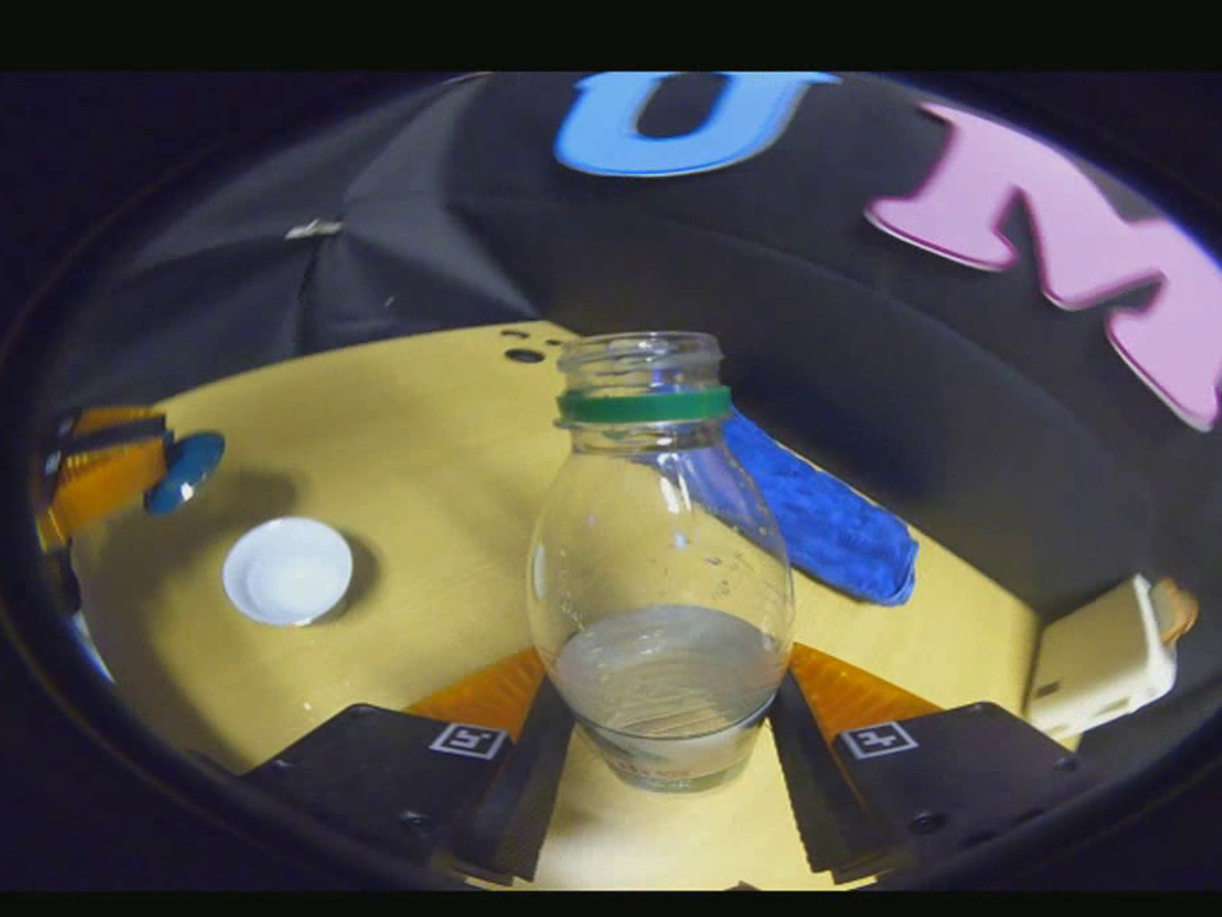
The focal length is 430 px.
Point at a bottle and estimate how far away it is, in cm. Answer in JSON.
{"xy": [659, 580], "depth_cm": 8.9}
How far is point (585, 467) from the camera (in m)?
0.09
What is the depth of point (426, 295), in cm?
45.0
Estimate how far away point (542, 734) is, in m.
0.09
